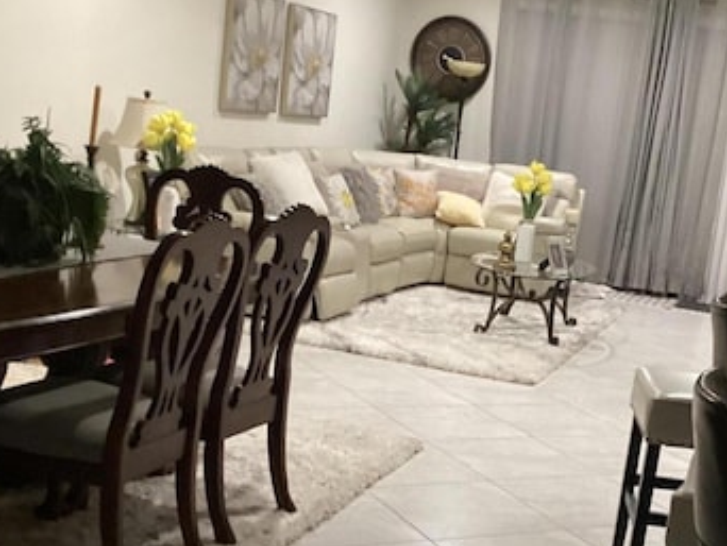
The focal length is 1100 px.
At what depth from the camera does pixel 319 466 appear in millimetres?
3832

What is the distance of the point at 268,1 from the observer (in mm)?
7134

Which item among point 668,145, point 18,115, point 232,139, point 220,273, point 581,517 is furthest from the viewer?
point 668,145

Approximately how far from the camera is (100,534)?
9.38ft

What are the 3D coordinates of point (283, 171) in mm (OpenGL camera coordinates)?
(-472, 611, -6755)

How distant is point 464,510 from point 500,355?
2.40 meters

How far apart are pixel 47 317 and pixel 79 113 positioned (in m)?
3.21

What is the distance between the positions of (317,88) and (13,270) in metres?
5.08

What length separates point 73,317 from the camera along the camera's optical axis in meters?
2.69

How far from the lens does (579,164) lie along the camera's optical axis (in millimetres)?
8882

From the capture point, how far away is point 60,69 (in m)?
5.47

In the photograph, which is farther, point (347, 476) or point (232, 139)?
point (232, 139)

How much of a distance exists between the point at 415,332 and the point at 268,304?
10.9ft

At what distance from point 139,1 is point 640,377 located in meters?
3.83

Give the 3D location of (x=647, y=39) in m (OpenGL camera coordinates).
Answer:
(2.23, 1.84, -8.57)

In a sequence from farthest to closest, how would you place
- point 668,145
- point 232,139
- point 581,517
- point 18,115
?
point 668,145 > point 232,139 > point 18,115 > point 581,517

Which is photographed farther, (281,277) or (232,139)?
(232,139)

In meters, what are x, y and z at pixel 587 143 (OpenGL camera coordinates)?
(1.81, 1.05, -8.82)

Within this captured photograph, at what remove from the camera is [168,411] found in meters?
2.84

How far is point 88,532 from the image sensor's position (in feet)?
10.2

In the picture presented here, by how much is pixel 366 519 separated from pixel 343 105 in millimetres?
5538

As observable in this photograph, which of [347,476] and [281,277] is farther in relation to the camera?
[347,476]

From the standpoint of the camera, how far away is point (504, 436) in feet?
14.9
